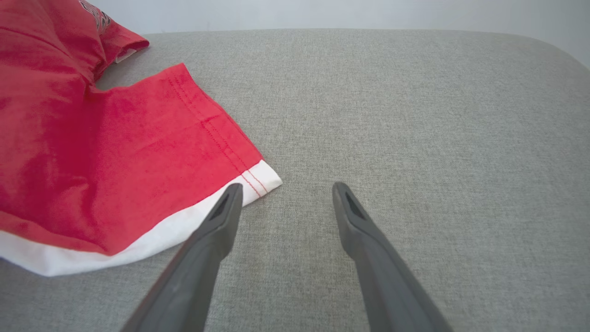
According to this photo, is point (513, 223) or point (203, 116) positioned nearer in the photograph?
point (513, 223)

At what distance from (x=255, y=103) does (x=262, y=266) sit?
0.415ft

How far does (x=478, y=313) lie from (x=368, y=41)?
26.5 centimetres

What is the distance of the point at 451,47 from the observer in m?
0.251

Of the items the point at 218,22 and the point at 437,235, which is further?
the point at 218,22

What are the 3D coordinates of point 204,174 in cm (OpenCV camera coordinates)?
(-5.8, 0.6, 14.9)

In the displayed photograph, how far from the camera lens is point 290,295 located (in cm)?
11.5

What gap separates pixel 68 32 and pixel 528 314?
1.149 ft

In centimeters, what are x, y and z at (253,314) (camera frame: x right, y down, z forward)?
(-2.0, 7.5, 11.2)

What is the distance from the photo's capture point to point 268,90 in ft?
0.658

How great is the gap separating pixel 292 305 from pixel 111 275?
0.101 meters

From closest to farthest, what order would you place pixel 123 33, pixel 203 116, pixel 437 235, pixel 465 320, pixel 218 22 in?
pixel 465 320 → pixel 437 235 → pixel 203 116 → pixel 123 33 → pixel 218 22

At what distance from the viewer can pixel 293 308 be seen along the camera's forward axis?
11.3cm

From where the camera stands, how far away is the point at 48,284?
0.395 ft

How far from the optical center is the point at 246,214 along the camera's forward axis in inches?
5.37

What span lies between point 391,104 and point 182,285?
18.7 cm

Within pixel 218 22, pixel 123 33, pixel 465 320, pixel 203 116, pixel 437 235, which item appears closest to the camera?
pixel 465 320

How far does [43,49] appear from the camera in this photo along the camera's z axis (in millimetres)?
143

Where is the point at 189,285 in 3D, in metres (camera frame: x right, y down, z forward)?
(-0.028, 0.033, 0.061)

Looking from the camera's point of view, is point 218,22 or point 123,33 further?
point 218,22

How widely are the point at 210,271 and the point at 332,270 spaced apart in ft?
0.232

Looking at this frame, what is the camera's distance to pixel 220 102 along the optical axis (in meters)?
0.193

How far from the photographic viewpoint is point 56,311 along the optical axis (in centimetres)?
11.4
